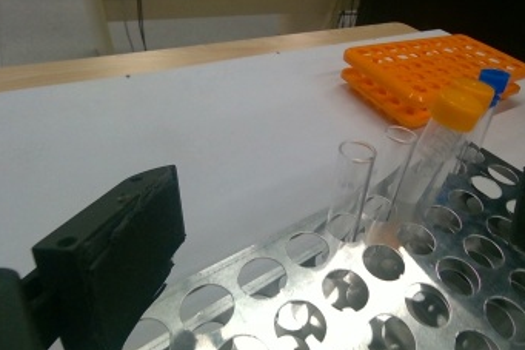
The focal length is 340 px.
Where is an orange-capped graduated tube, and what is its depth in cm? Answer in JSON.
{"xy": [456, 108], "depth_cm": 14.2}
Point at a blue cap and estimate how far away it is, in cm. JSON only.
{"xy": [493, 76], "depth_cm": 18.7}
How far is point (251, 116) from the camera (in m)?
0.349
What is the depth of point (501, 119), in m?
0.428
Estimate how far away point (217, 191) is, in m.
0.262
